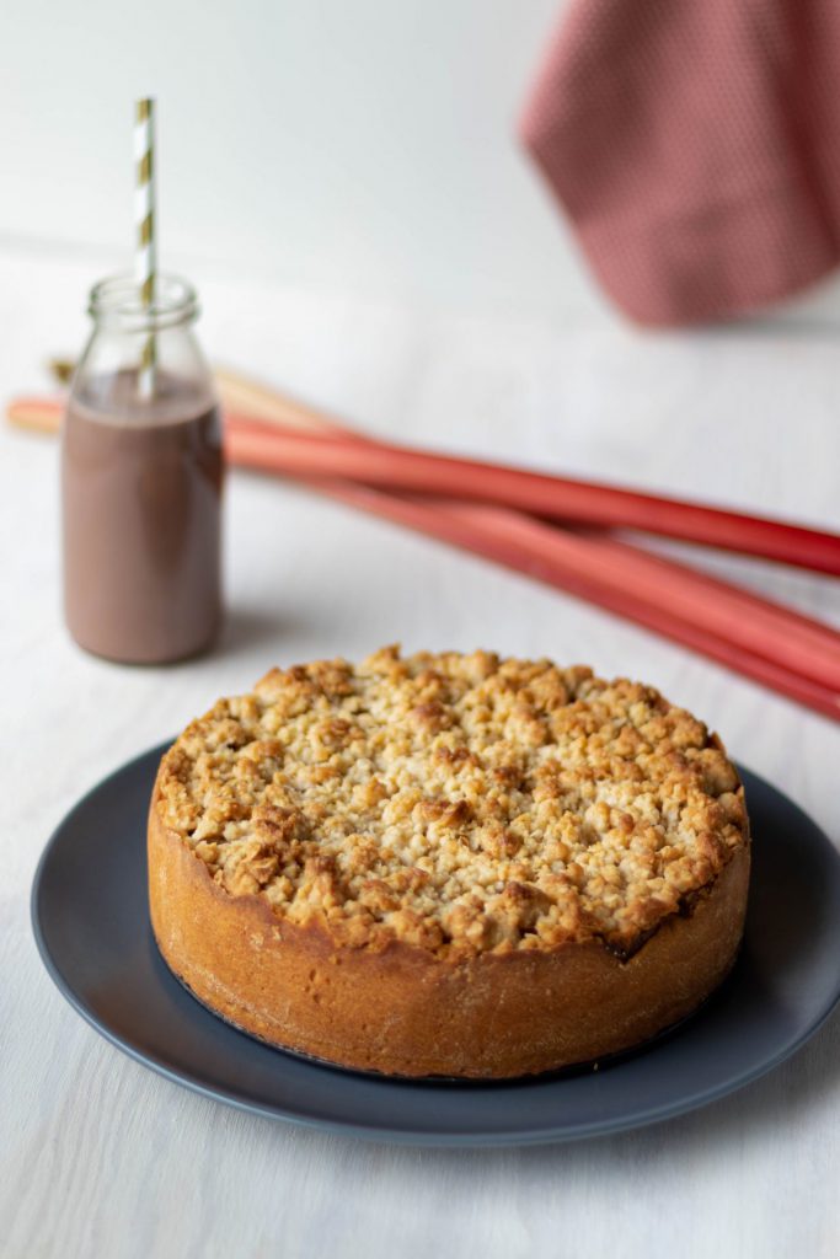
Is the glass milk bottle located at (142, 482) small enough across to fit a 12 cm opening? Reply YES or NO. YES.
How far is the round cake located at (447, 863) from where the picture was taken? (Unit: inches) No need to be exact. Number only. 32
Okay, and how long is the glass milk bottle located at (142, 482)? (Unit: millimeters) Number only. 145
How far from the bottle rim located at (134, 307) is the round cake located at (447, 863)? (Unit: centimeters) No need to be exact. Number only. 29
